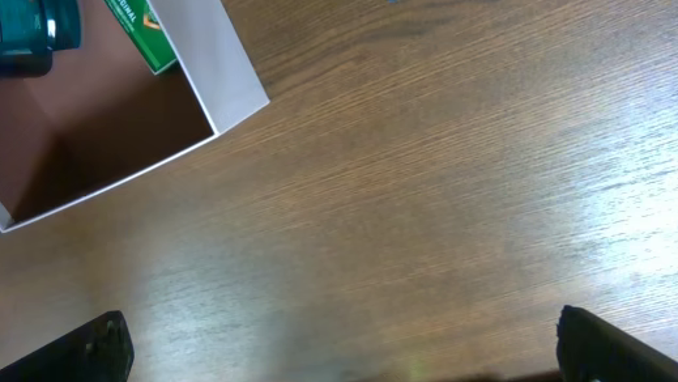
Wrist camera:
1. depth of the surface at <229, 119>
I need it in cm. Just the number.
25.1
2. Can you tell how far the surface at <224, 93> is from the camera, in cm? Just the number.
25.5
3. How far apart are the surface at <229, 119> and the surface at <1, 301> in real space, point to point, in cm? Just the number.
40.7
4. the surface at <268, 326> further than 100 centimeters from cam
No
